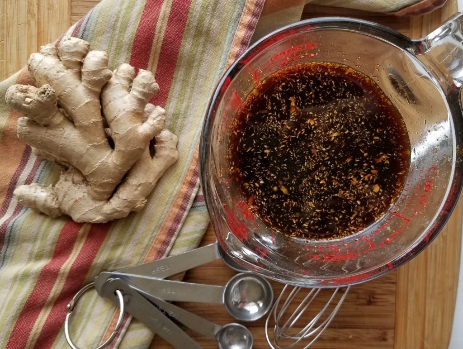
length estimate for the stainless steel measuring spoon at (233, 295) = 10.4 centimetres
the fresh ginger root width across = 10.2 centimetres
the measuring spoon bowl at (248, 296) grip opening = 2.9 centimetres
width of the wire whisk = 3.7 centimetres
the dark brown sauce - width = 10.1 centimetres
